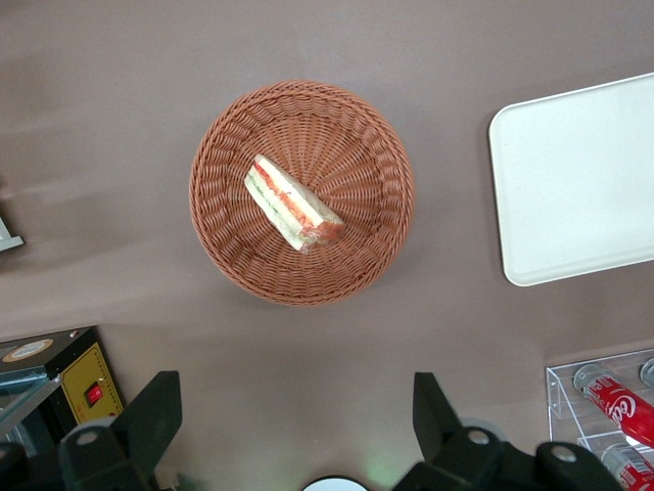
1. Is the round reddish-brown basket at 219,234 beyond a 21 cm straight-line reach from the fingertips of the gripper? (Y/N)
Y.
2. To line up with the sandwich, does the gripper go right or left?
left
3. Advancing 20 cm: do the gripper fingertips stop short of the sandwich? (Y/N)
Y.
